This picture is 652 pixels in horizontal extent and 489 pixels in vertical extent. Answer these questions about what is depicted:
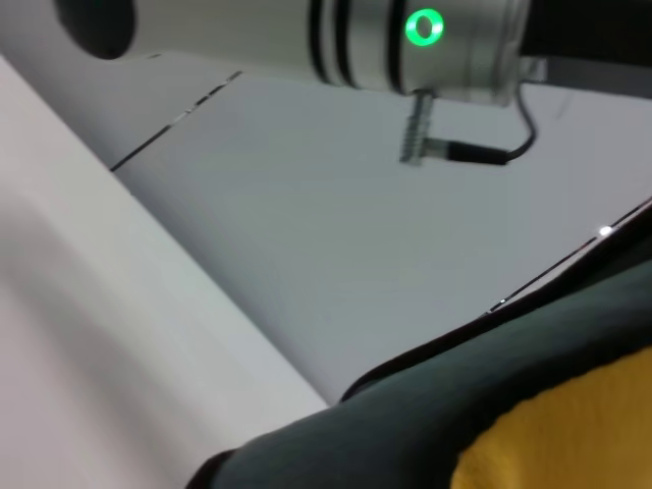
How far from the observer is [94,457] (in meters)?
0.29

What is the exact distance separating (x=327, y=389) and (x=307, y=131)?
32.6 cm

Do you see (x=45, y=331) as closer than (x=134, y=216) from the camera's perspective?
Yes

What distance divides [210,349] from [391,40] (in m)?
0.34

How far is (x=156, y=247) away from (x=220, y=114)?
0.495ft

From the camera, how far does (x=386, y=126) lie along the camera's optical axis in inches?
25.58

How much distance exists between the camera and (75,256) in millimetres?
408

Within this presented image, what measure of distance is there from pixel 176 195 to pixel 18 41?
19.5 cm

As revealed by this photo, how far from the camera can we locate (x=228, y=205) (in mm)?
653

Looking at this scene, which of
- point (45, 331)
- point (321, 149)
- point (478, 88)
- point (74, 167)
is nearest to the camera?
point (478, 88)

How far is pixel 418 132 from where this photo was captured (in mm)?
246

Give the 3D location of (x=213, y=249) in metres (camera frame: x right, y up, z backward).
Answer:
(-0.129, -0.003, -0.668)

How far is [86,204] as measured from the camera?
474 mm

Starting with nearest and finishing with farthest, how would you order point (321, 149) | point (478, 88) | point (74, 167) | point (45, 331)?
1. point (478, 88)
2. point (45, 331)
3. point (74, 167)
4. point (321, 149)

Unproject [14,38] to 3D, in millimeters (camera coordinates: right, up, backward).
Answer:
(-286, 187, -559)

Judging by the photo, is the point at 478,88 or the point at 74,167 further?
the point at 74,167

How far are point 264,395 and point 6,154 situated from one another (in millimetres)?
287

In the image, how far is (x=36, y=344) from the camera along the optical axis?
1.028ft

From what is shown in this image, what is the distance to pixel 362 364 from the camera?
76.3 cm

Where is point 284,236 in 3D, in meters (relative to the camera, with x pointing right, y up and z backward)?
(-0.053, 0.010, -0.678)

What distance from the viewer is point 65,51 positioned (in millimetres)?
570

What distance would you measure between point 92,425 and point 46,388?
3.0 cm

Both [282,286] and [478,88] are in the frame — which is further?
[282,286]
